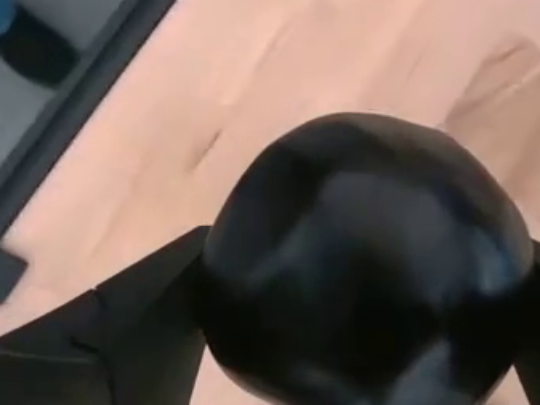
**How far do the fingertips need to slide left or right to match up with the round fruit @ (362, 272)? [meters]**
About 0.003 m to the left.

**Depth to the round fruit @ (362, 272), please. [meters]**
Around 0.075 m.

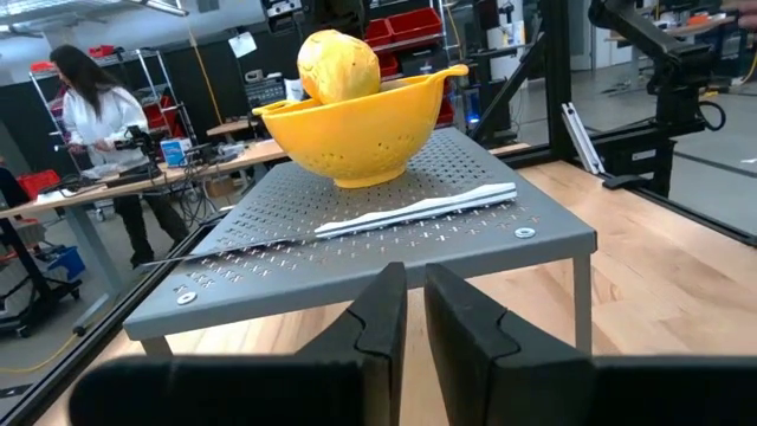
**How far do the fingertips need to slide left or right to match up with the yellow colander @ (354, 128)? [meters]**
About 0.029 m to the left.

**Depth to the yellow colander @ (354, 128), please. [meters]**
Around 0.254 m.

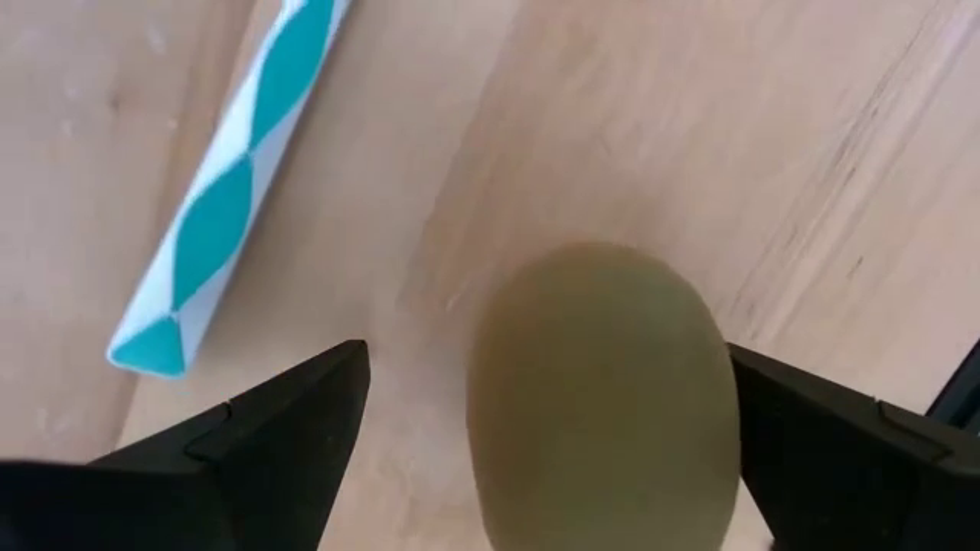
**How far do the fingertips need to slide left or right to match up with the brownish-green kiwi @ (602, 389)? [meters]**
About 0.008 m to the right.

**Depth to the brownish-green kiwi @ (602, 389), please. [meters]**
Around 0.083 m.

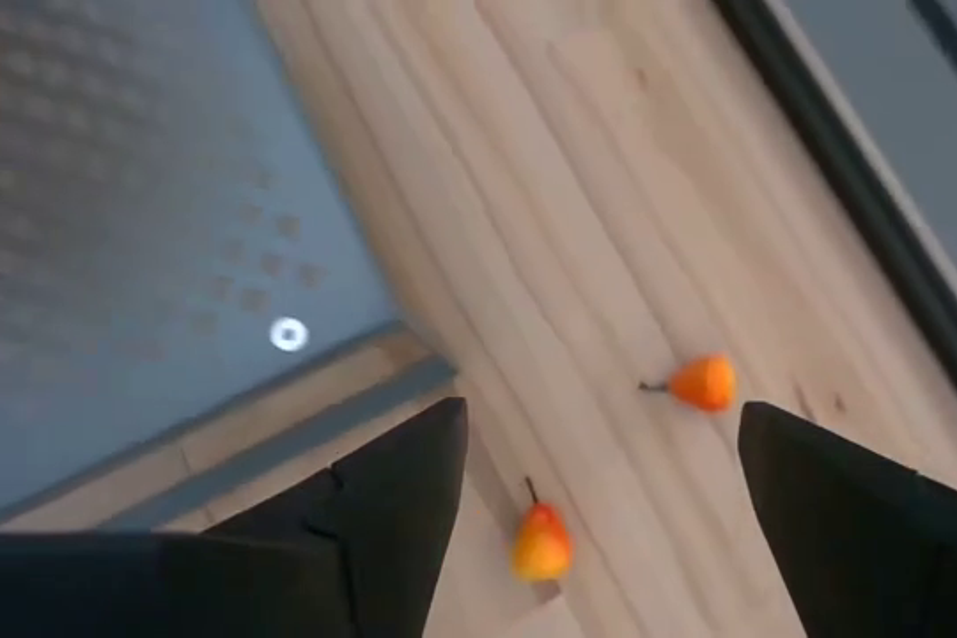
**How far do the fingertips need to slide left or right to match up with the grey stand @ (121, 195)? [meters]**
About 0.138 m to the left.

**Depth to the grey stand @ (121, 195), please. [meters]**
Around 0.165 m.

